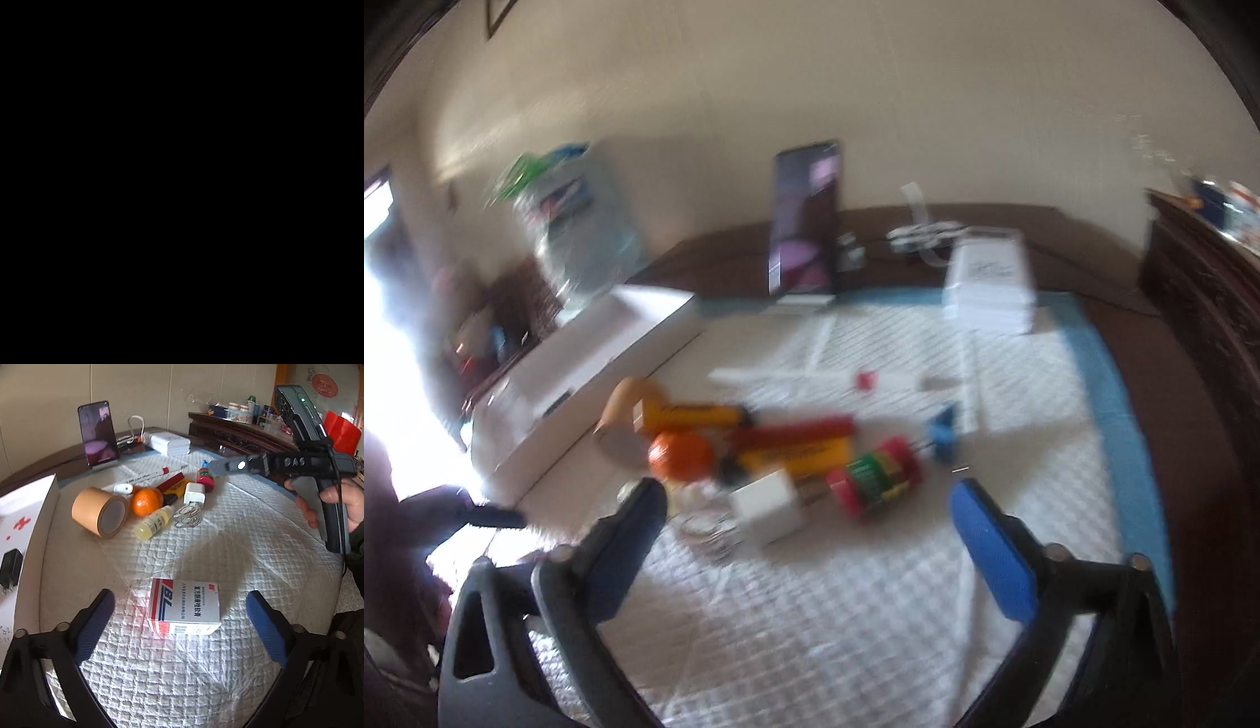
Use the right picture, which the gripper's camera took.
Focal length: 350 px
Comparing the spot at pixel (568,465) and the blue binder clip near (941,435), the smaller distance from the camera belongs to the blue binder clip near (941,435).
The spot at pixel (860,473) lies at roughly 15.3 cm from the camera.
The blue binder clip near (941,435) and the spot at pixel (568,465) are 29.3 cm apart.
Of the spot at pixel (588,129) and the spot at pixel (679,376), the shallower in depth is the spot at pixel (679,376).
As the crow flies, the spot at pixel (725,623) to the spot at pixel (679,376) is 22.1 cm.
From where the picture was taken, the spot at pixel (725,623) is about 13.1 cm away.
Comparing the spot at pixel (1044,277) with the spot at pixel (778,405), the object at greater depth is the spot at pixel (1044,277).
